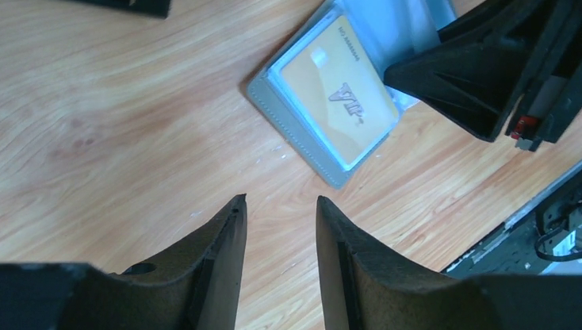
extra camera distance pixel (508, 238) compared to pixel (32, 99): 8.8 inches
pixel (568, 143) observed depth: 15.3 inches
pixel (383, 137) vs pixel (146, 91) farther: Pixel (383, 137)
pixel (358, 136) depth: 9.5 inches
